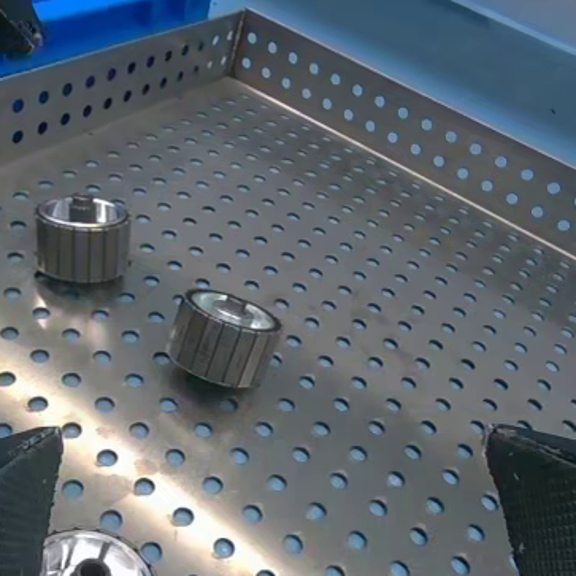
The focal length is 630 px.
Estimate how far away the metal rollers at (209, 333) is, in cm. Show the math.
True size ≈ 3.7 cm
Opposite edges: (175, 320), (270, 358)
Apparent size = sqrt((270 - 175)^2 + (358 - 320)^2) = 102 px
Distance from the camera = focal length * true size / apparent size = 630 * 3.7 / 102 = 22.9 cm
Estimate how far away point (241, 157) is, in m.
0.375
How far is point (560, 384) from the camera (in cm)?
30.1
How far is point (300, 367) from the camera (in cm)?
26.7
